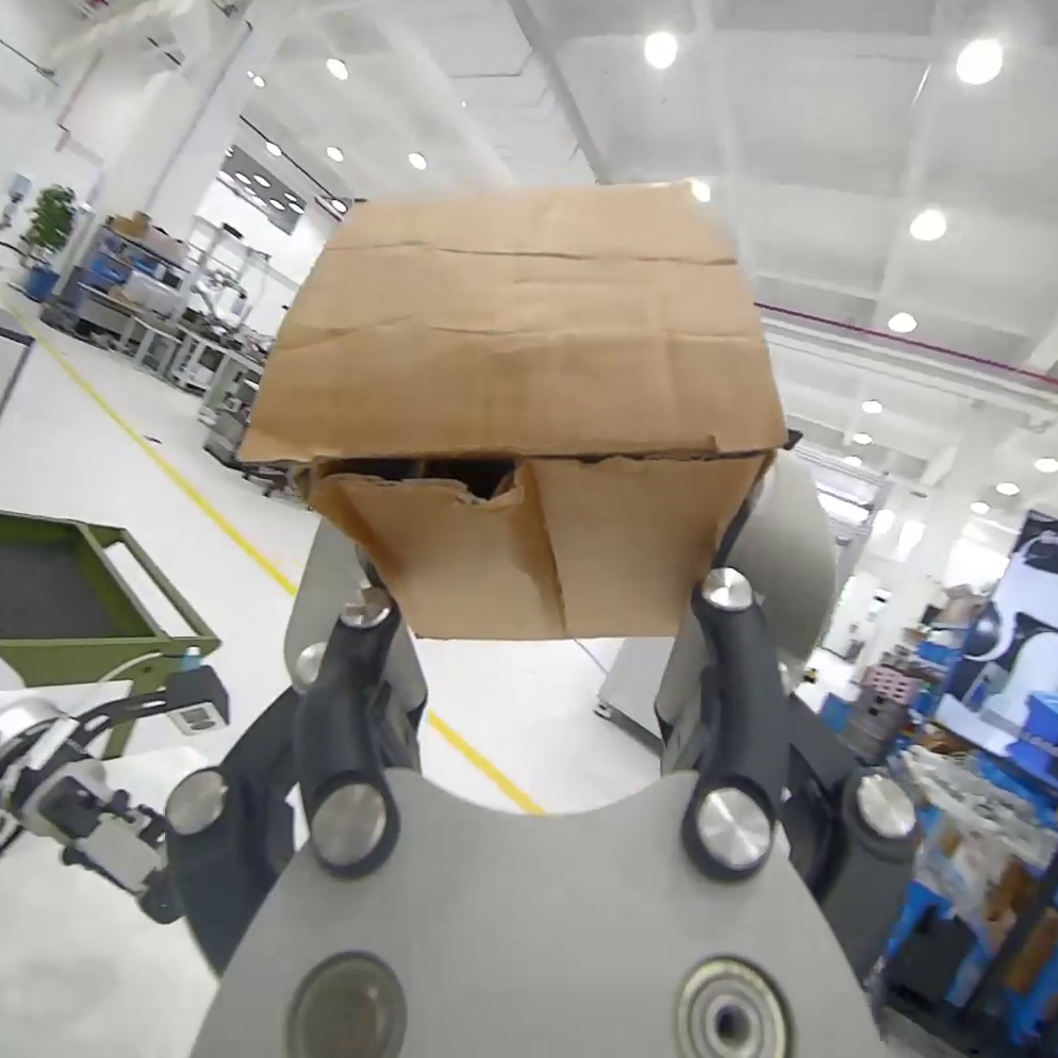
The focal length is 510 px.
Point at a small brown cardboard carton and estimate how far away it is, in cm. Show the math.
Location: (527, 396)
Edge pixels: (251, 421), (779, 406)
Size in pixels = sqrt((779 - 251)**2 + (421 - 406)**2) = 528 px
True size ~ 7.8 cm
Depth = focal length * true size / size in pixels = 510 * 7.8 / 528 = 7.5 cm
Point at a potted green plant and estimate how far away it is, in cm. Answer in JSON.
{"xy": [54, 209], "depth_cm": 506.6}
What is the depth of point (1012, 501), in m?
5.718
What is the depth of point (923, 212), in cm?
379.4
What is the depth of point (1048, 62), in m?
2.421
